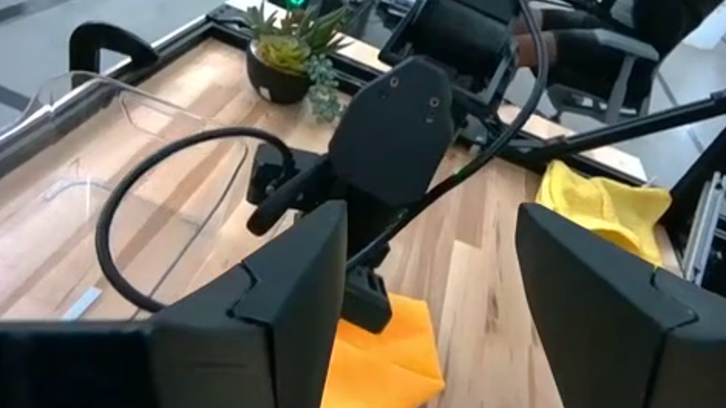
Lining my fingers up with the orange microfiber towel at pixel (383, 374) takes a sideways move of 2.0 cm to the left.
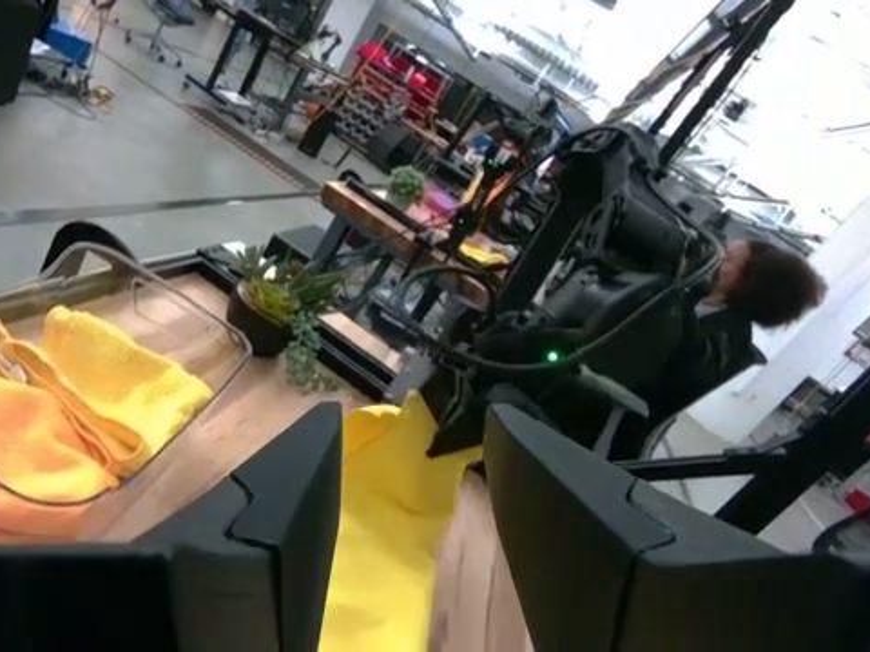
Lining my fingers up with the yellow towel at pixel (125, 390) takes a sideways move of 20.1 cm to the left.
